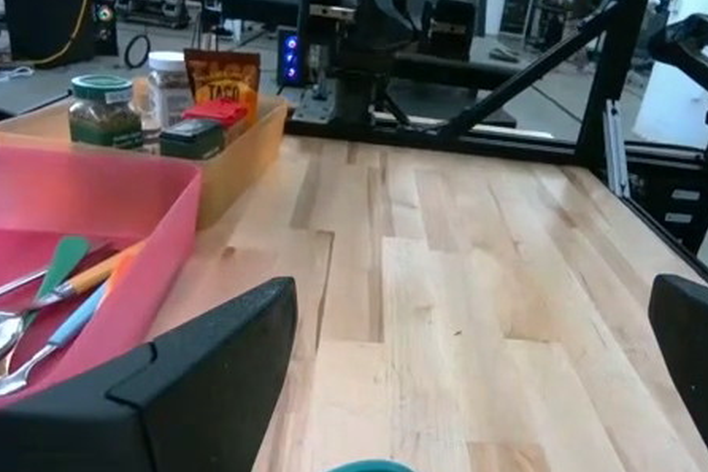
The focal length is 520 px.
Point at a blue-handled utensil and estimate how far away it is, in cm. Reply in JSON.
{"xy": [8, 383], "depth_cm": 26.3}
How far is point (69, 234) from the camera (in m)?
0.41
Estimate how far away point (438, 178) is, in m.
0.65
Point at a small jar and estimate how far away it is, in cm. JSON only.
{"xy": [103, 119], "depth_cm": 42.9}
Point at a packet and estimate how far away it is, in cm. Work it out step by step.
Pixel: (224, 72)
Endpoints: (191, 85), (257, 88)
Apparent size = sqrt((257 - 191)**2 + (88 - 85)**2) = 66 px
Actual size ~ 7.0 cm
Depth = focal length * actual size / apparent size = 520 * 7.0 / 66 = 55.2 cm
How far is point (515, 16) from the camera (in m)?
4.73
